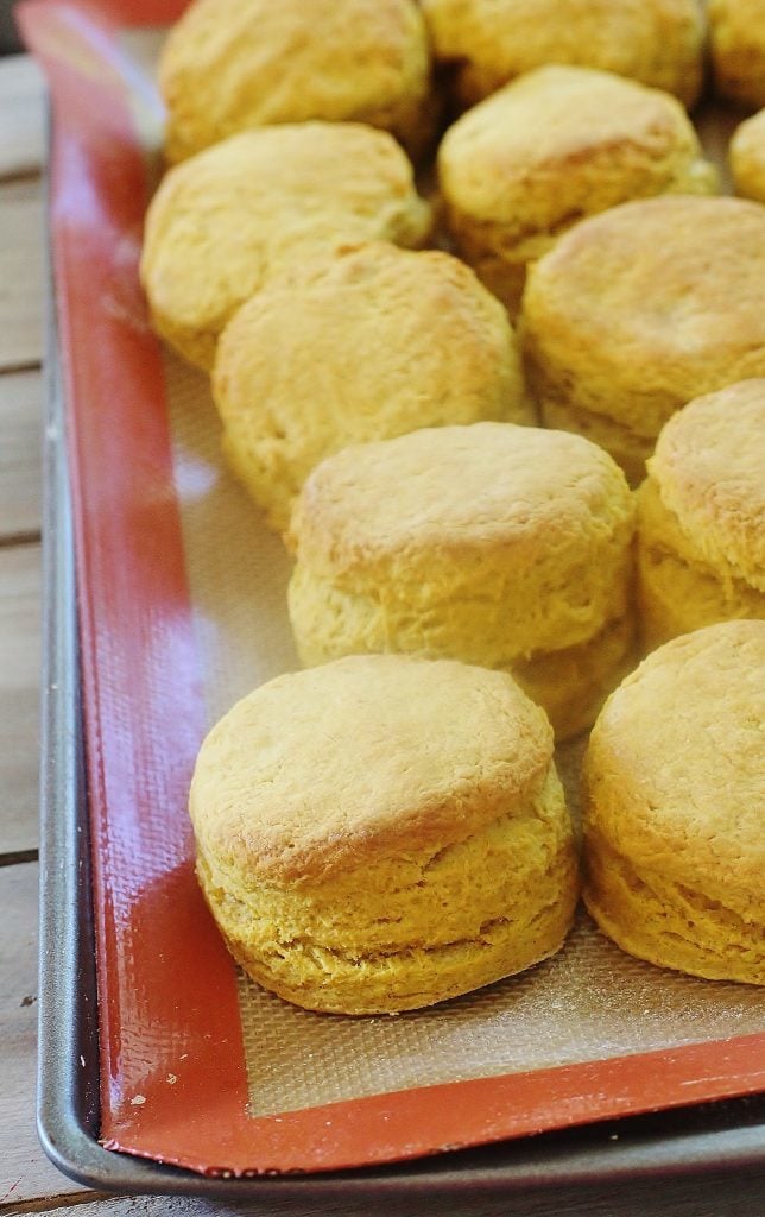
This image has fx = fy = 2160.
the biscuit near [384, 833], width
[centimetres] 6.5
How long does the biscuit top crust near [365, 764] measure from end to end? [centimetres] 6.2
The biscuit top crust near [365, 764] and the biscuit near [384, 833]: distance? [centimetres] 1.5
